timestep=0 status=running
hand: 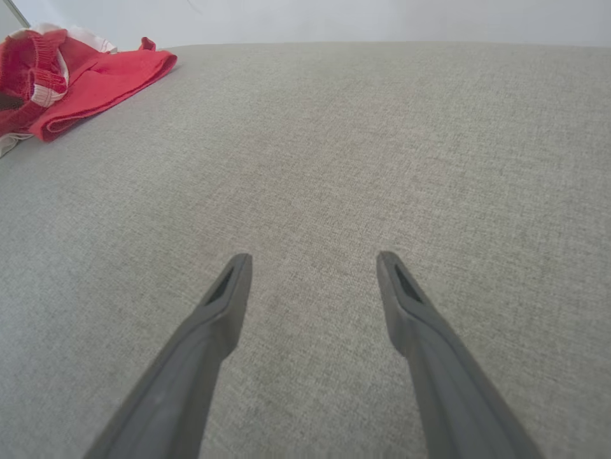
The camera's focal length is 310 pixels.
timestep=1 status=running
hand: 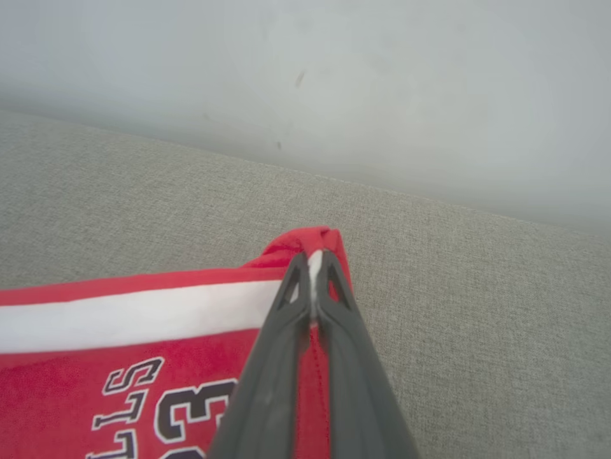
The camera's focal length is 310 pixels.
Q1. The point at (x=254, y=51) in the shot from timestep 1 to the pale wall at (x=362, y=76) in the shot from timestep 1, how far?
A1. The point at (x=254, y=51) in the shot from timestep 1 and the pale wall at (x=362, y=76) in the shot from timestep 1 are 4.2 in apart.

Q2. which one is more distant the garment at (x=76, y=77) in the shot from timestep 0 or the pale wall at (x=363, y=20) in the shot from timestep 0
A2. For the garment at (x=76, y=77) in the shot from timestep 0 versus the pale wall at (x=363, y=20) in the shot from timestep 0, the deeper object is the pale wall.

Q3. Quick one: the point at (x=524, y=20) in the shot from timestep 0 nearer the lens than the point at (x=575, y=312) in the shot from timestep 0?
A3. Nope.

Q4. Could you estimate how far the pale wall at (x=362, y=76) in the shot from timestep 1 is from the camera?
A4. The camera sees the pale wall at (x=362, y=76) in the shot from timestep 1 at a depth of 11.7 in.

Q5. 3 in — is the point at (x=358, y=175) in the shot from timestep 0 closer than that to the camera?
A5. Nope.

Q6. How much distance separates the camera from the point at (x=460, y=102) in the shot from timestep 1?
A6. The range from the camera to the point at (x=460, y=102) in the shot from timestep 1 is 11.3 in.

